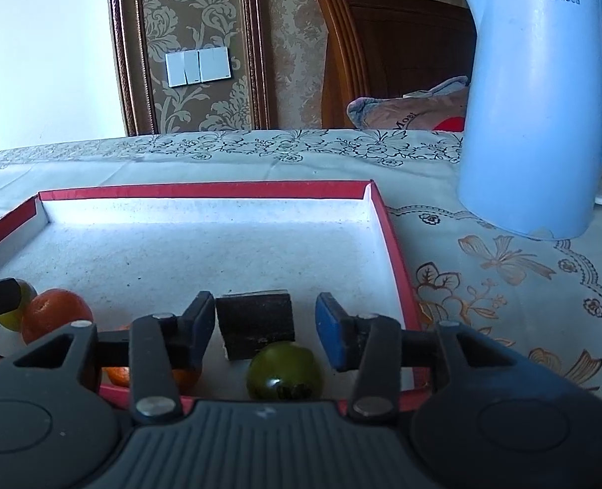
Seen from the camera, the surface at (530, 10) lies further off than the surface at (259, 363) by about 2.2in.
Seen from the camera, the surface at (515, 143) lies at a depth of 10.2in.
Weighing the surface at (526, 0) against the surface at (463, 473) for camera distance, the nearer is the surface at (463, 473).
The distance from the camera to the surface at (225, 263) is 9.9in.
The vector from the surface at (225, 263) to the surface at (530, 10) has a length of 12.1in.
In this image, the depth of the surface at (153, 473) is roughly 1.6in.
The surface at (526, 0) lies at a distance from the surface at (153, 473) of about 13.2in.
